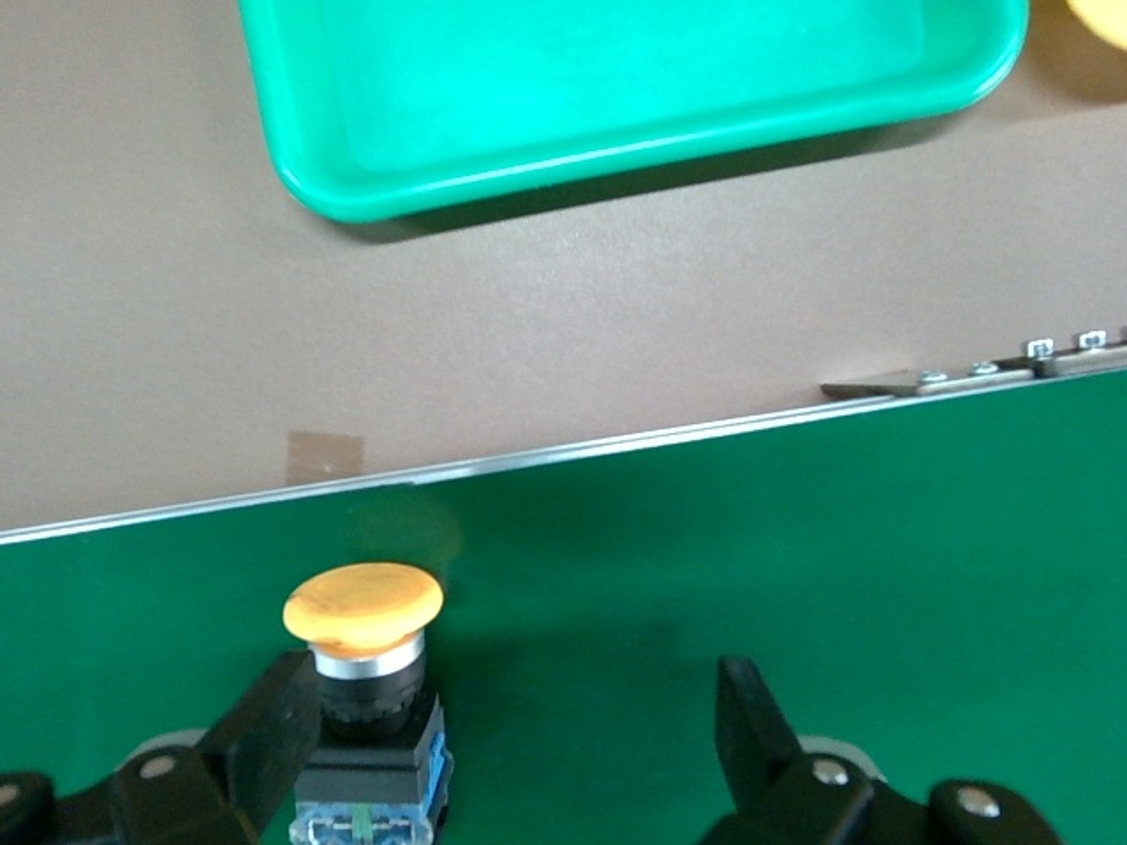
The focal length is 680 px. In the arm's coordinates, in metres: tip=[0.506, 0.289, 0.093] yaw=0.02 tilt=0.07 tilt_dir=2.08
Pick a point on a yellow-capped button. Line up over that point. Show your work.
Yellow-capped button: pixel (354, 611)
Spot straight below the gripper: (532, 631)
Gap right in the picture: about -0.043 m
Gap up in the picture: about 0.014 m
Picture right, in the arm's axes = (cos(yaw), sin(yaw)) = (cos(0.02), sin(0.02)) = (1.000, 0.020)
Picture up, in the arm's axes = (-sin(yaw), cos(yaw)) = (-0.020, 1.000)
Move = gap right * picture right + gap up * picture up = -0.043 * (1.000, 0.020) + 0.014 * (-0.020, 1.000) = (-0.043, 0.013) m
New position = tip + move = (0.506, 0.289) + (-0.043, 0.013) = (0.463, 0.302) m
Length of the move = sqrt((-0.043)^2 + 0.013^2) = 0.045 m
Already lined up (within 0.02 m)? 0.045 >= 0.02, so no
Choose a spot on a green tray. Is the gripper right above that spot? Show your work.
Green tray: pixel (405, 106)
Spot straight below the gripper: (532, 631)
Gap right in the picture: about -0.049 m
Gap up in the picture: about 0.172 m
Picture right, in the arm's axes = (cos(yaw), sin(yaw)) = (cos(0.02), sin(0.02)) = (1.000, 0.020)
Picture up, in the arm's axes = (-sin(yaw), cos(yaw)) = (-0.020, 1.000)
Move = gap right * picture right + gap up * picture up = -0.049 * (1.000, 0.020) + 0.172 * (-0.020, 1.000) = (-0.052, 0.171) m
New position = tip + move = (0.506, 0.289) + (-0.052, 0.171) = (0.454, 0.460) m
Length of the move = sqrt((-0.052)^2 + 0.171^2) = 0.179 m
Lined up (within 0.02 m)? 0.179 >= 0.02, so no
